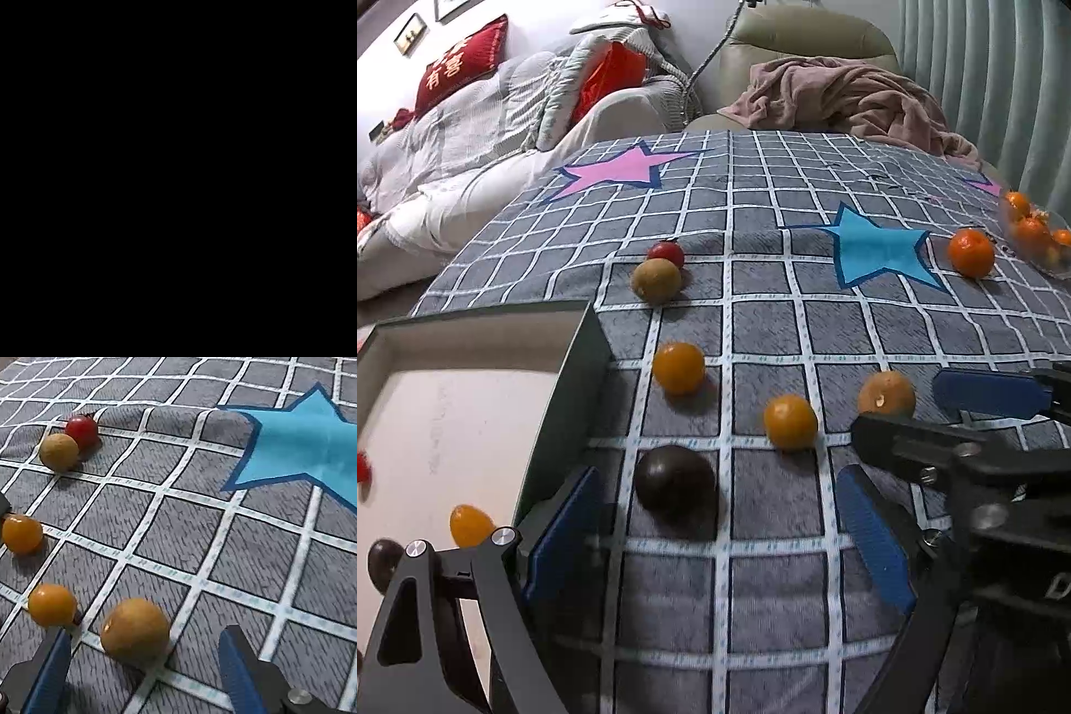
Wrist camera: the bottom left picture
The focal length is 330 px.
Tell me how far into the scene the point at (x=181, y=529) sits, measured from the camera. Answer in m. 0.162 metres
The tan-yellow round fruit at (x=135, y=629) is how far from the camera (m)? 0.115 metres
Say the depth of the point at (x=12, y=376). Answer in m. 0.340 metres
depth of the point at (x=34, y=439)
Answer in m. 0.233 metres
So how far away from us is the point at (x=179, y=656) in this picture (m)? 0.127 metres
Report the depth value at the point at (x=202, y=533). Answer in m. 0.159 metres
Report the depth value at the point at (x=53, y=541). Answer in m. 0.172 metres
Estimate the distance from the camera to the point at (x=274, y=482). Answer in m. 0.171 metres
